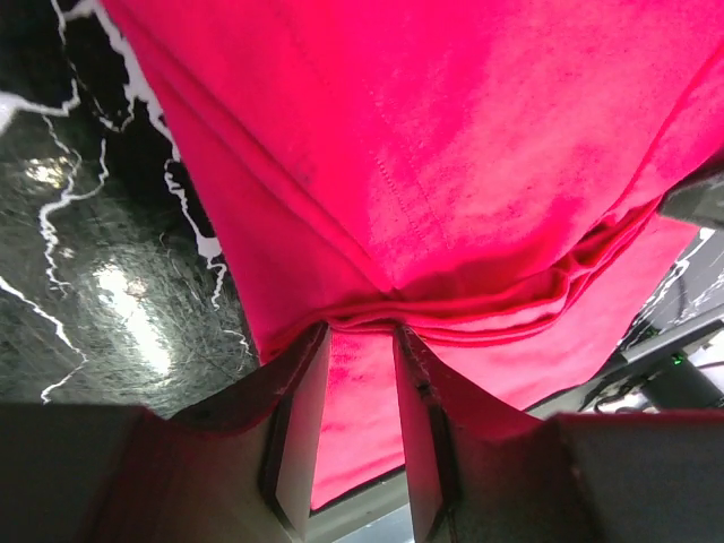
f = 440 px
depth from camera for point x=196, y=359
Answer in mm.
The depth is 140 millimeters.
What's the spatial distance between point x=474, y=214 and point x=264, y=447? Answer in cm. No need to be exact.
I'd say 10 centimeters.
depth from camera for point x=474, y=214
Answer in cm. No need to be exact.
Estimated at 14 centimeters.
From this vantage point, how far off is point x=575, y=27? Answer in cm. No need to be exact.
It's roughly 11 centimeters from the lens.
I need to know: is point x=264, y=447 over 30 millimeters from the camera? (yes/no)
Yes
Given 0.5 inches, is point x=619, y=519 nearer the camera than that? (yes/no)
No
